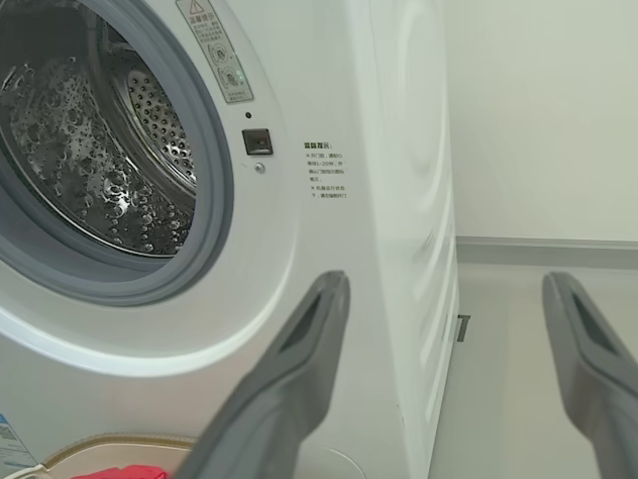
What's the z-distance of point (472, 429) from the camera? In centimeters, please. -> 70.9 centimeters
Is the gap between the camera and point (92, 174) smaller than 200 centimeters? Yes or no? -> yes
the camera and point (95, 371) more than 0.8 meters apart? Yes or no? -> no
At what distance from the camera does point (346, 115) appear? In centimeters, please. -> 38.6 centimeters
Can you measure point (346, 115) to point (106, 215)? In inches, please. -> 22.3 inches
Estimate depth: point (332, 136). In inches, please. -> 15.6 inches
